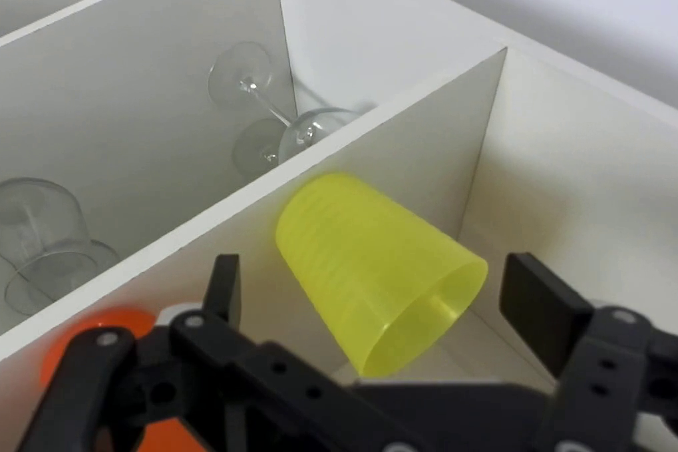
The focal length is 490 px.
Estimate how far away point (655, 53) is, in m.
0.371
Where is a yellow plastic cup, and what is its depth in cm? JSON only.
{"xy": [391, 279], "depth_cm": 20.5}
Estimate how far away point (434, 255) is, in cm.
20.9
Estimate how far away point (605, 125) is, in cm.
26.7
